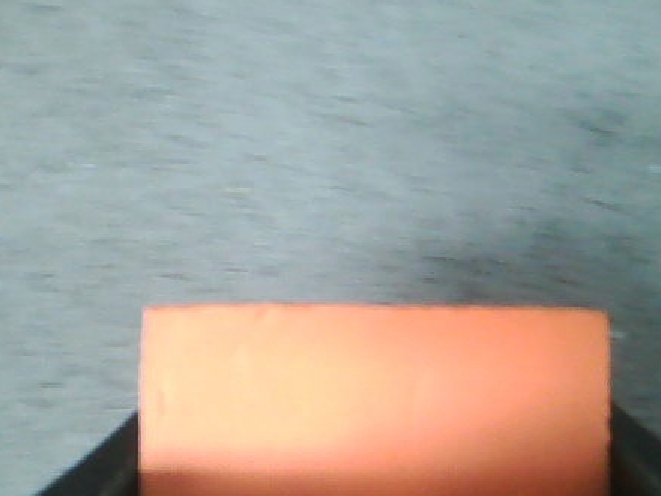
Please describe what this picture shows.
The picture shows an orange block-like object at the bottom of the frame, with dark shapes on either side of it, against a blurred grey surface.

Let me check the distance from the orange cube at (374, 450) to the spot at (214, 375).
0.9 in

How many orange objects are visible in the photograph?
One.

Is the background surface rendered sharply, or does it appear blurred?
It appears blurred.

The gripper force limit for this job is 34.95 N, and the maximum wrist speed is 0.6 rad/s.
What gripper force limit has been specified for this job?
34.95 N.

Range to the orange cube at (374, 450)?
3.6 in

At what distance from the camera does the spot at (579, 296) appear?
8.8 in

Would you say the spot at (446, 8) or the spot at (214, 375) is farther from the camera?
The spot at (446, 8)

